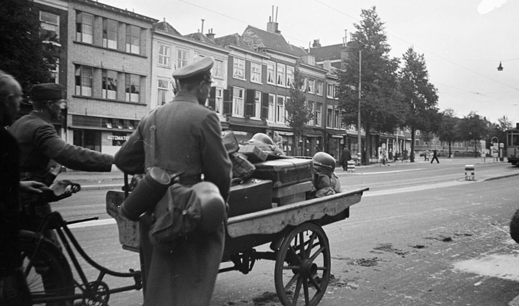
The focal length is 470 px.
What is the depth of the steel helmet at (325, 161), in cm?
509.4
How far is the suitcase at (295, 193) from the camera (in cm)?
438.3
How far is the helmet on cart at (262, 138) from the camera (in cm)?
503.9
